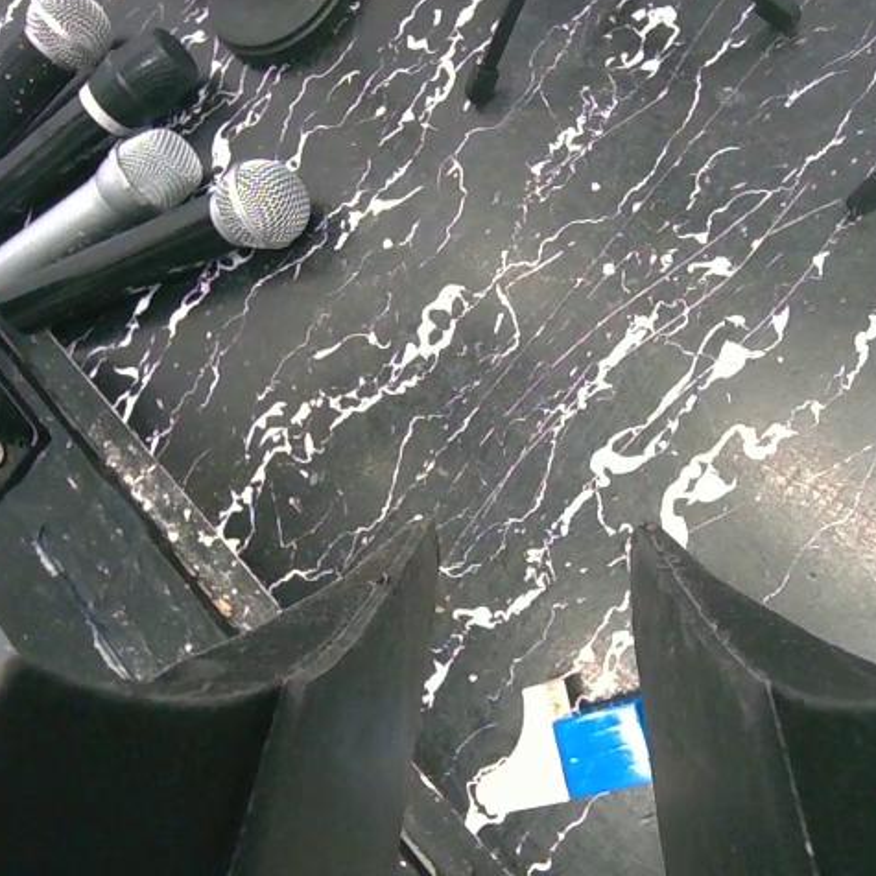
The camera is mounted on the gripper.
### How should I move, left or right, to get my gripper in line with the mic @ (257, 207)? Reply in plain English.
With respect to the fingers, the mic @ (257, 207) is located on the left.

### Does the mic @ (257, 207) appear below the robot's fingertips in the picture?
No.

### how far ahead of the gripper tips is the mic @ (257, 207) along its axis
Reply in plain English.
The mic @ (257, 207) lies ahead of the gripper tips, along the gripper axis, by 282 mm.

